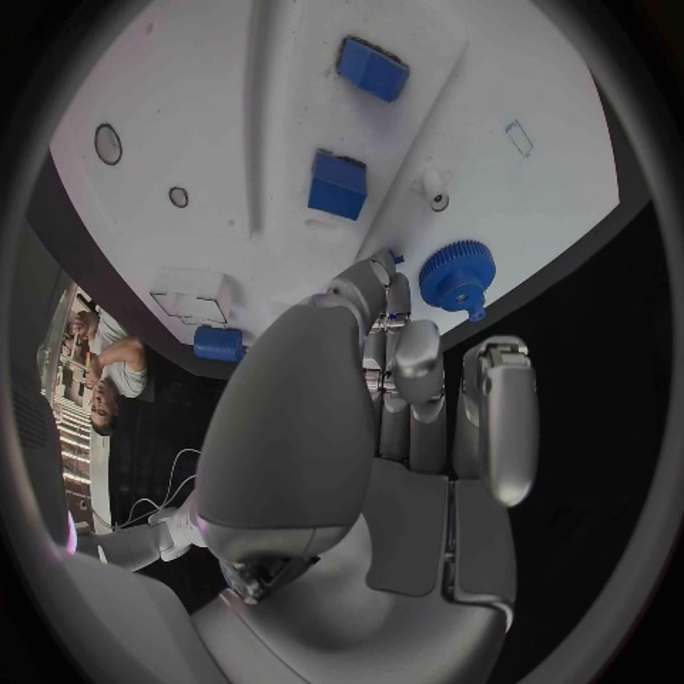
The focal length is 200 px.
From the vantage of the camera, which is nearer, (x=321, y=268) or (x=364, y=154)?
(x=364, y=154)

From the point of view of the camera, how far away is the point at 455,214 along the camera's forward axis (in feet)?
0.316

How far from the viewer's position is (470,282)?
0.396ft

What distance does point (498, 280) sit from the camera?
0.481ft

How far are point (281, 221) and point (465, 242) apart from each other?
11.8cm

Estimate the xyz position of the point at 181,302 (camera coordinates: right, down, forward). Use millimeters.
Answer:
(-140, -29, 132)

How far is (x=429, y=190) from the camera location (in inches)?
3.00

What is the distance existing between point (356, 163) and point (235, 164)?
53 millimetres

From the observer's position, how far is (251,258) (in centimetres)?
12.3

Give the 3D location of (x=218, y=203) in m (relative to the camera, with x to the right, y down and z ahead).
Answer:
(-0.065, -0.058, 0.078)

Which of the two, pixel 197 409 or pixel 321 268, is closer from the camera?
pixel 321 268

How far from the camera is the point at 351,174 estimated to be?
67 millimetres

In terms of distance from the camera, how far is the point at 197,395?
1.240 metres

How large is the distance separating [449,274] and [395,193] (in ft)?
0.216

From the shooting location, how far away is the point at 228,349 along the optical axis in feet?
0.684

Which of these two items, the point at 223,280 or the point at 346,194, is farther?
the point at 223,280

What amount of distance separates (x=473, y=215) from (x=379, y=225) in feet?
0.197
